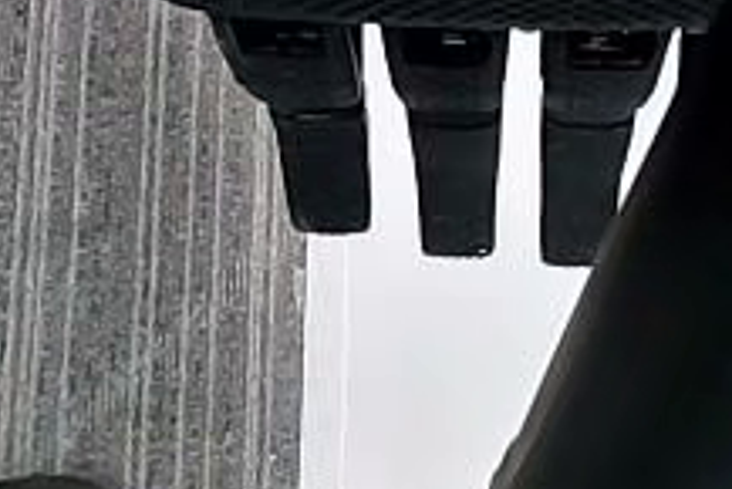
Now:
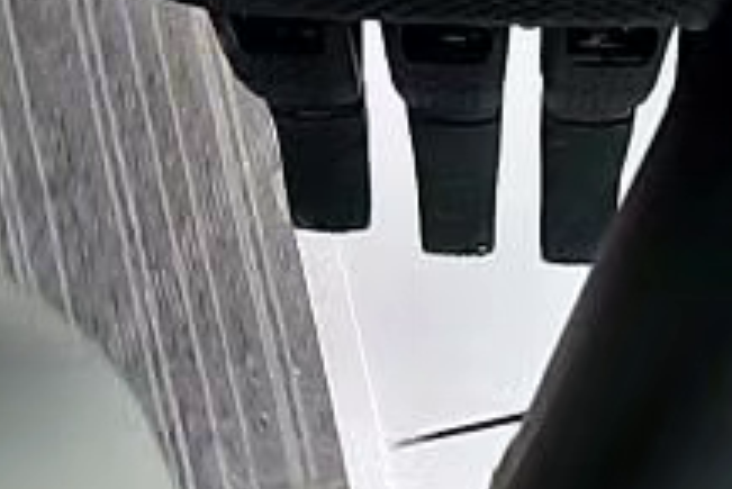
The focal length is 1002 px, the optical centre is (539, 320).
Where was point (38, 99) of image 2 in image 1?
[92, 146]
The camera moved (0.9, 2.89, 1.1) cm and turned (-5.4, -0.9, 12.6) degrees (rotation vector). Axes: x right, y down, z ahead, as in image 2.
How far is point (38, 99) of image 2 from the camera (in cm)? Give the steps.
Match in image 1: (92, 146)
Lens distortion: small
Corrected for the turn = (92, 146) rotated by (5.4, 0.9, -12.6) degrees = (66, 151)
Disparity in y = 151 - 99 = 52 px
Pixels from centre = 151 - 320 = -169 px
Depth = (focal length · move down - pixels from centre · move ahead) / disparity = (1002 · 2.89 - (-169) · 1.1) / 52 = (2895.78 - (-185.9)) / 52 = 3081.68 / 52 = 59.3 cm
